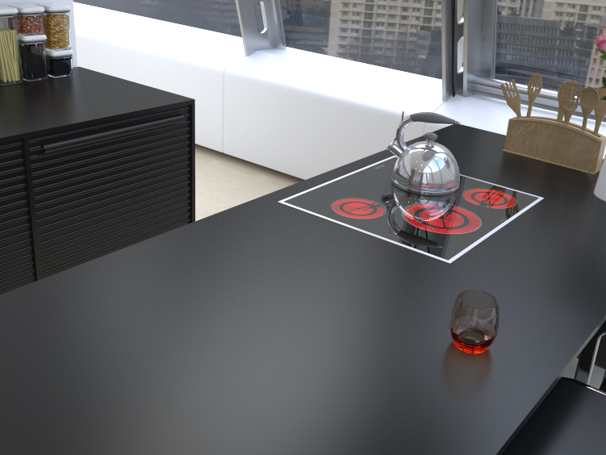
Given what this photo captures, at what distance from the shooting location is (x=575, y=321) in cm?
153

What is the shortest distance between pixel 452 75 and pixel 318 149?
3.16ft

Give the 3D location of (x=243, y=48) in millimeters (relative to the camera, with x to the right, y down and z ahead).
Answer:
(-416, -1254, 5005)

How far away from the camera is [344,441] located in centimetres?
115

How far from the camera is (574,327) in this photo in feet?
4.96

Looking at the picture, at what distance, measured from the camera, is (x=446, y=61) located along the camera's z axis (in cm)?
389

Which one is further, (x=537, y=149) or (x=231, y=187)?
(x=231, y=187)

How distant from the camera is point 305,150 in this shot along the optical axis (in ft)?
14.8

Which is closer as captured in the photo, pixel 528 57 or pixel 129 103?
pixel 129 103

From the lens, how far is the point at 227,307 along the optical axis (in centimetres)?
152

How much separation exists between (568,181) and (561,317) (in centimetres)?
98

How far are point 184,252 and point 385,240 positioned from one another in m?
0.52

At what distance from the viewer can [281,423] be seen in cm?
119

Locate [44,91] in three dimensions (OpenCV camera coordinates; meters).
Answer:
(-1.08, -0.57, 3.07)

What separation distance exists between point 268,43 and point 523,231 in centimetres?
341

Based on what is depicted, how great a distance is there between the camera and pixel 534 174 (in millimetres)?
2440

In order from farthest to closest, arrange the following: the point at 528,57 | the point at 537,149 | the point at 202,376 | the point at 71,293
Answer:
the point at 528,57
the point at 537,149
the point at 71,293
the point at 202,376

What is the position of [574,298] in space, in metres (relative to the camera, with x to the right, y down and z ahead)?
(0.63, 0.16, 1.63)

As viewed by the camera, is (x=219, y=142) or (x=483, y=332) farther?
(x=219, y=142)

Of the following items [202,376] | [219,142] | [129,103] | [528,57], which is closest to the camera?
[202,376]

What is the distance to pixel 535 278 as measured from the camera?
171 centimetres

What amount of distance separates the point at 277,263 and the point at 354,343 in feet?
1.22

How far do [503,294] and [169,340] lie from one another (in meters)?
0.76
